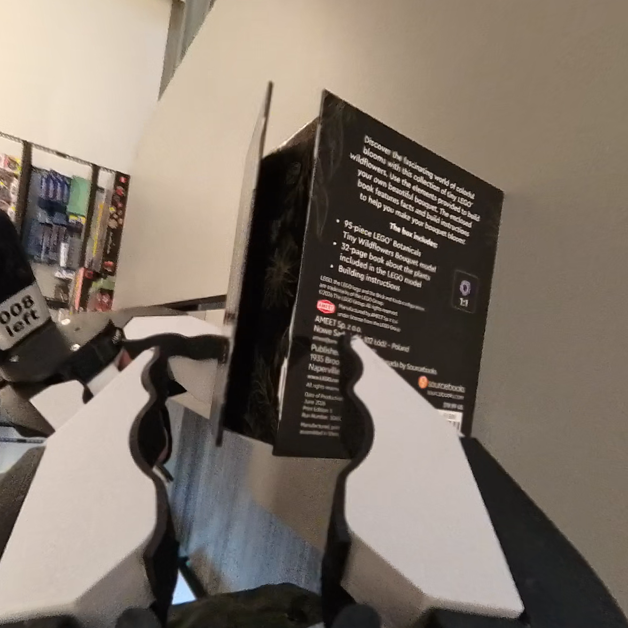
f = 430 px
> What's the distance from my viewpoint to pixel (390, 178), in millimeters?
191 millimeters
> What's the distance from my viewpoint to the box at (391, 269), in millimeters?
188 millimeters
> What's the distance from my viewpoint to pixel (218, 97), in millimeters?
792 millimeters
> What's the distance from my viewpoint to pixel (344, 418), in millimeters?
104 millimeters
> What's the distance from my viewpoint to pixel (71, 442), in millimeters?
82 millimeters
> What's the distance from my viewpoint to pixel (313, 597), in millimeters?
334 millimeters
